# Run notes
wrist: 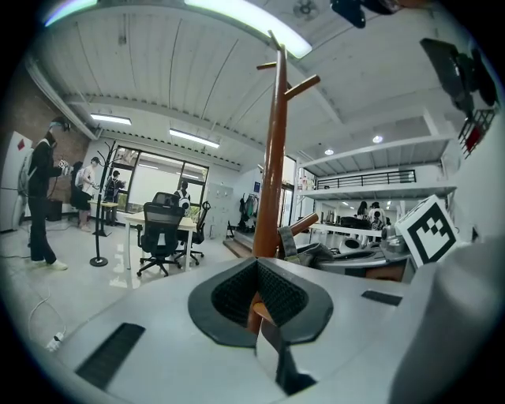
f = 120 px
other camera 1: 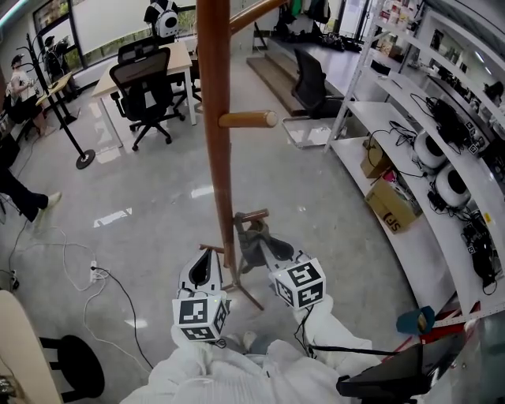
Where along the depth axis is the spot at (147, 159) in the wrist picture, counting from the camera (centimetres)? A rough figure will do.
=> about 307 centimetres
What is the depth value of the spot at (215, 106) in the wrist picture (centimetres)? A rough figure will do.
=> about 180 centimetres
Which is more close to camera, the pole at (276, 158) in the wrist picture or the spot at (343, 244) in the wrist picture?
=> the pole at (276, 158) in the wrist picture
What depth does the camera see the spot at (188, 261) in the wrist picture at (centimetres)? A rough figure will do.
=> about 153 centimetres
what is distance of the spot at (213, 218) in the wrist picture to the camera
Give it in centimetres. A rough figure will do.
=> about 377 centimetres
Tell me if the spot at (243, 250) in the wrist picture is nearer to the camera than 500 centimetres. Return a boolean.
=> true
